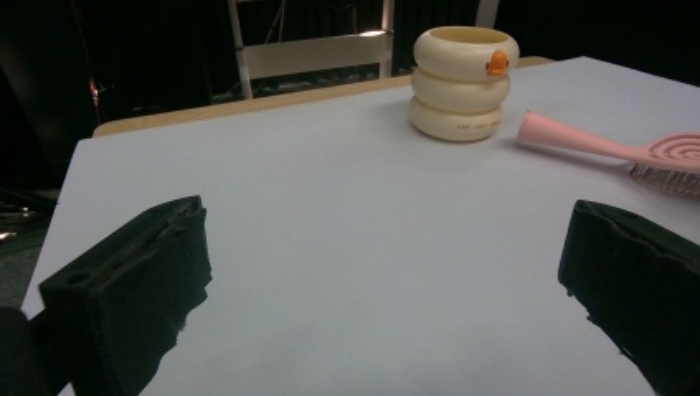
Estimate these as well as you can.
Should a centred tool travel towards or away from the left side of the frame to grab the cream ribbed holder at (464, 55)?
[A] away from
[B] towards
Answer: [A]
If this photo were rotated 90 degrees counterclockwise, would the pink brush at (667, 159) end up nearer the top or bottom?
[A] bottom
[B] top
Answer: [B]
